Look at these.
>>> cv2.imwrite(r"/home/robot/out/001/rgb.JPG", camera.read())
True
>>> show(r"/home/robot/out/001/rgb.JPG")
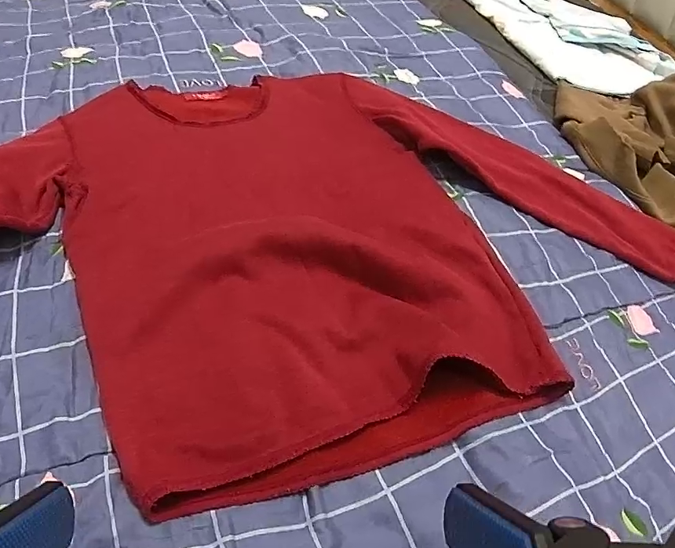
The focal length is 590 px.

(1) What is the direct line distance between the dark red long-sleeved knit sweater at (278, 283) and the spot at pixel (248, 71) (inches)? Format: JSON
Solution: {"value_in": 16.3}
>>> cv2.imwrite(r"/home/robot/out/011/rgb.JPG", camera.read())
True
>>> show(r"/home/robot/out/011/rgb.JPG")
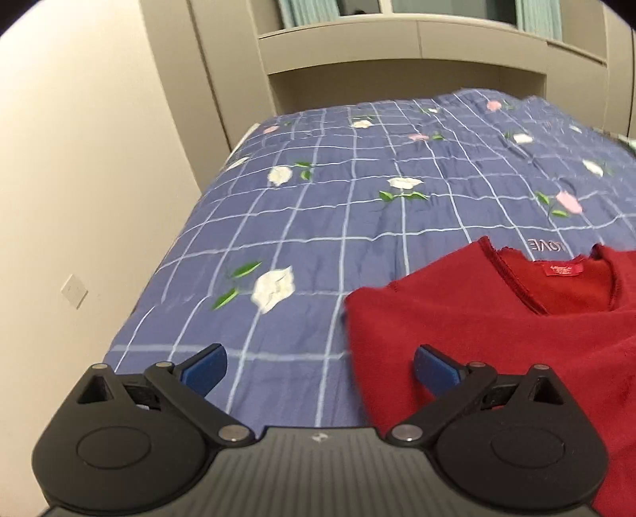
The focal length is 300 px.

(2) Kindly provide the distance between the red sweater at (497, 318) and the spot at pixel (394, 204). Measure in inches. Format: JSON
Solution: {"value_in": 7.8}
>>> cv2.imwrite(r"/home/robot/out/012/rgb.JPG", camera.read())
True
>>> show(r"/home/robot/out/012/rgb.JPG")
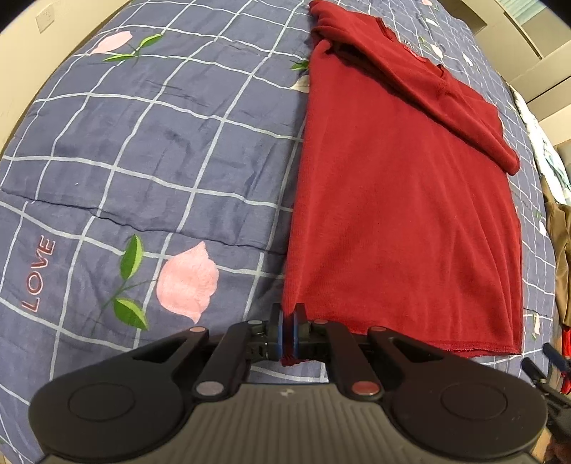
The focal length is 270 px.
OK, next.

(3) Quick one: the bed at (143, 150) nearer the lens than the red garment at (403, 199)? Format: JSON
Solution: {"value": true}
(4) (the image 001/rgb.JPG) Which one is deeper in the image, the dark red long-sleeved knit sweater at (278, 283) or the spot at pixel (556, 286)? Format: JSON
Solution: {"value": "spot at pixel (556, 286)"}
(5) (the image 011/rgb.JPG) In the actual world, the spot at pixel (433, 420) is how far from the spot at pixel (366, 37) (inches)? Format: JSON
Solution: {"value_in": 54.1}
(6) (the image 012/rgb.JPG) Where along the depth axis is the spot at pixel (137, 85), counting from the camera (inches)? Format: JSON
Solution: {"value_in": 6.9}
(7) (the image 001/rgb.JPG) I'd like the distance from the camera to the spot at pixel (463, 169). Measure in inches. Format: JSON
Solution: {"value_in": 26.8}
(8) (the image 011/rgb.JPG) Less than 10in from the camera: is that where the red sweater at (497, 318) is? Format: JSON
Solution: {"value": true}
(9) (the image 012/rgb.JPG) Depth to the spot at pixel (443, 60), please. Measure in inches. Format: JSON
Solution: {"value_in": 16.6}
